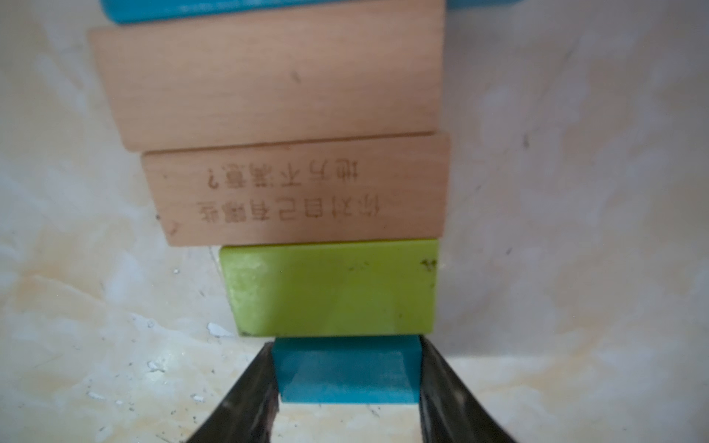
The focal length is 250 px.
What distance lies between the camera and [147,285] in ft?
0.304

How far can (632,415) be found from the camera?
10.3 centimetres

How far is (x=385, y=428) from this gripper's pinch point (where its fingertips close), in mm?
48

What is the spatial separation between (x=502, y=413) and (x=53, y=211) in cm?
18.6

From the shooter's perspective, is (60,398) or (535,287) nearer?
(535,287)

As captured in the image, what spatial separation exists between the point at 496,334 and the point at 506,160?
2.38 inches

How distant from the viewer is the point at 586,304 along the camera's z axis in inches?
3.38

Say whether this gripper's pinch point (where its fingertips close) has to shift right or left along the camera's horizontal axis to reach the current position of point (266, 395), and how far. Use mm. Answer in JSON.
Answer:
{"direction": "left", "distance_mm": 27}

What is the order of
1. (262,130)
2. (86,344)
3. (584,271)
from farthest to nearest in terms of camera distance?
(86,344) > (584,271) > (262,130)

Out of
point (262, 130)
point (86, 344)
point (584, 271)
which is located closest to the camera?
point (262, 130)

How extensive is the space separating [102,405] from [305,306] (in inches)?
5.05

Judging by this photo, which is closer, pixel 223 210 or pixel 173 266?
pixel 223 210

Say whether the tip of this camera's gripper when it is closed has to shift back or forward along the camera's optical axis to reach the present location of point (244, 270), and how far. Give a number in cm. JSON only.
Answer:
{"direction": "back", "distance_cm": 2.5}

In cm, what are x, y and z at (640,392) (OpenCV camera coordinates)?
(11.6, 6.6, 9.8)

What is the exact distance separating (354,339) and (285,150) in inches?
2.33

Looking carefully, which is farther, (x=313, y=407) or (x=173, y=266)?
(x=313, y=407)

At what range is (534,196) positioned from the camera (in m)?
0.074

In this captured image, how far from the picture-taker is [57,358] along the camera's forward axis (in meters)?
0.109

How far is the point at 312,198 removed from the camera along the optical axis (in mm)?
62

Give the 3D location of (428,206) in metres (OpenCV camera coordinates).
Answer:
(0.020, -0.002, 0.062)

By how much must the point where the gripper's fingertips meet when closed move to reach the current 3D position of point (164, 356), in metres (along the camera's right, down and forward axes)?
(-0.077, 0.005, 0.010)

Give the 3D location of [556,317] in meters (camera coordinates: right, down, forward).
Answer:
(0.075, 0.034, 0.088)

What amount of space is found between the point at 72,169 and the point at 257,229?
6.7 cm

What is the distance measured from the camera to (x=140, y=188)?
0.080 meters

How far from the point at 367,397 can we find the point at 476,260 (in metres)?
0.057

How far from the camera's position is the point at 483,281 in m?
0.085

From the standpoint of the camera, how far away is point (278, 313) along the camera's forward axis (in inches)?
2.92
